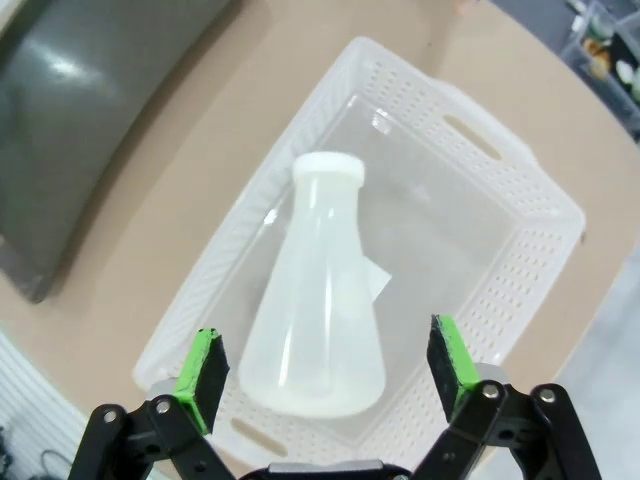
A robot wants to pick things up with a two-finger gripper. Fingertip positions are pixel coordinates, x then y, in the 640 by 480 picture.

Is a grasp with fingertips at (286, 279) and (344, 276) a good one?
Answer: No

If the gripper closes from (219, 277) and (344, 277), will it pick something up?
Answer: No

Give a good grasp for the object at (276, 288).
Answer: [[252, 279], [381, 274]]

